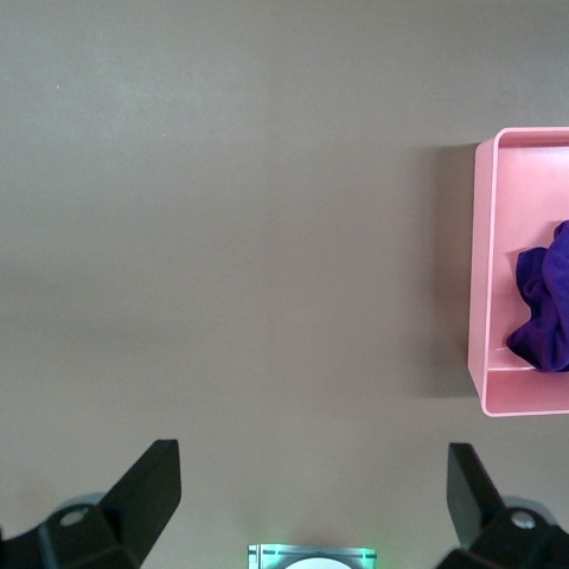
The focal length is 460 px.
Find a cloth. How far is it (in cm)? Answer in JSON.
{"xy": [561, 301], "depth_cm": 53.6}
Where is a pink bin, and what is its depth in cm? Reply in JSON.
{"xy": [479, 273], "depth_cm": 54.4}
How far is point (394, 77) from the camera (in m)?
0.53
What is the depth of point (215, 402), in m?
0.64
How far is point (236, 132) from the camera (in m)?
0.55
